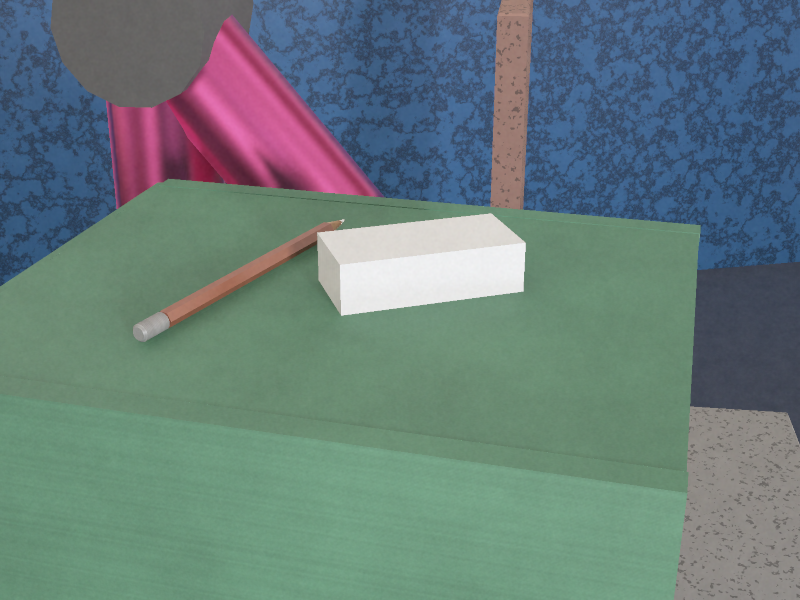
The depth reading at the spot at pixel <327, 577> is 37 centimetres.
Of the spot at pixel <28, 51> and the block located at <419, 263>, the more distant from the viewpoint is the spot at pixel <28, 51>.
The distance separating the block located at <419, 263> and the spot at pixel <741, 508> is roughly 95 centimetres.
